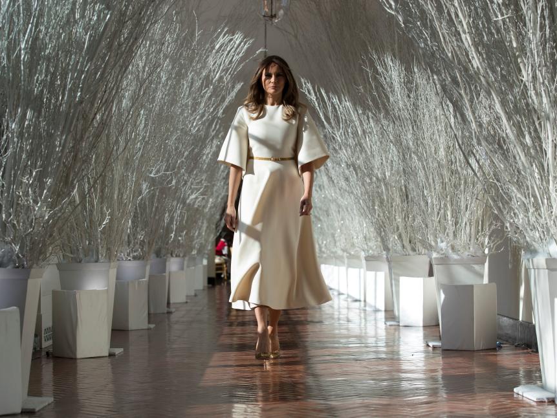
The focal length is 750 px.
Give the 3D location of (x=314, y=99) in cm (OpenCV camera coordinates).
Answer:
(30, -92, 635)

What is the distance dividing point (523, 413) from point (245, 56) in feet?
28.2

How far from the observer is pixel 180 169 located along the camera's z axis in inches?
270

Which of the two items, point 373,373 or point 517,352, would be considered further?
point 517,352

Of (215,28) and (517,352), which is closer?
(517,352)

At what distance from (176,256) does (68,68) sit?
7.13 metres

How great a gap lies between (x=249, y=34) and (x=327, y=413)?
5.29 meters

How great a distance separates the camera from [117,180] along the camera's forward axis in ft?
15.7

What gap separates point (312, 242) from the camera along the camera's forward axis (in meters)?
4.21

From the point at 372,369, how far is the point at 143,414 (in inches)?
51.4

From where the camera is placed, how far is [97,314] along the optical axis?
13.7 ft

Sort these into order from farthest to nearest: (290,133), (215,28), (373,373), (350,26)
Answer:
(215,28), (350,26), (290,133), (373,373)

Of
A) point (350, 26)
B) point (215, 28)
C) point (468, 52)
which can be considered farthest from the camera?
point (215, 28)

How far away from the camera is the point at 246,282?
400 centimetres

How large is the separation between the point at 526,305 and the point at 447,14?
7.62ft

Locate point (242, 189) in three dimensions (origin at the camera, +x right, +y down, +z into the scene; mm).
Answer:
(-194, -104, 4113)

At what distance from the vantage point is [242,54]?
261 inches

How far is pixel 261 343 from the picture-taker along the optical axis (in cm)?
396

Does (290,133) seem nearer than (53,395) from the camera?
No

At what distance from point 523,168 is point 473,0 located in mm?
660

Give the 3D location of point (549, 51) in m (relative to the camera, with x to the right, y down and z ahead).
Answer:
(0.95, -0.55, 2.66)

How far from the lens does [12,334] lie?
2.61 m

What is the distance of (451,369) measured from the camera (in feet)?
11.4
